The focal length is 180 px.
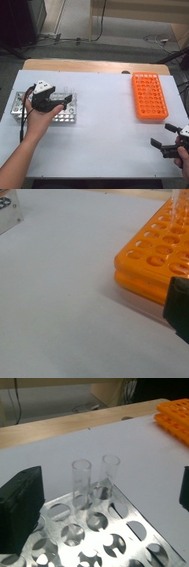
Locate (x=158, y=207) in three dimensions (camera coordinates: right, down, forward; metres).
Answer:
(0.127, -0.155, 0.395)

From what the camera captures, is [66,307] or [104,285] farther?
[104,285]

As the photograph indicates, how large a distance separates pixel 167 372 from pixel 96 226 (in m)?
0.265

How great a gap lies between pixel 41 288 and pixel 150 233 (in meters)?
0.157

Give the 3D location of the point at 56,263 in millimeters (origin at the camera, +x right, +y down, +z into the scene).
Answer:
(-60, -31, 278)

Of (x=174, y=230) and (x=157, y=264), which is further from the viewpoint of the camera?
(x=174, y=230)

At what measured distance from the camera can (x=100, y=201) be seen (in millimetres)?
430

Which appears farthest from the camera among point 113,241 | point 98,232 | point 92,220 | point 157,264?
point 92,220

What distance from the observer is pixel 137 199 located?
1.400 feet

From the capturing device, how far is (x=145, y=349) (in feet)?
0.609

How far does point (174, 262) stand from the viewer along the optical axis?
200mm

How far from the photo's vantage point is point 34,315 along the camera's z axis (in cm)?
21.0

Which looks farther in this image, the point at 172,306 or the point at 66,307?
the point at 66,307

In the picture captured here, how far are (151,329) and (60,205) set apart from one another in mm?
355

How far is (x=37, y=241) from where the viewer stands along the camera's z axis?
12.66 inches

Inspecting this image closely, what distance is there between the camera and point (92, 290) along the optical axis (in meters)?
0.239

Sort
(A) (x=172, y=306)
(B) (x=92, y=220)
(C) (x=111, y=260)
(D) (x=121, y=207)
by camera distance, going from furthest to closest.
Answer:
1. (D) (x=121, y=207)
2. (B) (x=92, y=220)
3. (C) (x=111, y=260)
4. (A) (x=172, y=306)

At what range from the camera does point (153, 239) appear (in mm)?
228

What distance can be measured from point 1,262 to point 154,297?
23.5cm

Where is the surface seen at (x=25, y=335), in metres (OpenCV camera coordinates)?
(-0.077, 0.059, 0.191)

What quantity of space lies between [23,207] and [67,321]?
357 millimetres

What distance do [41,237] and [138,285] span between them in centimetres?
20.9

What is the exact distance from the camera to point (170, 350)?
0.609 ft
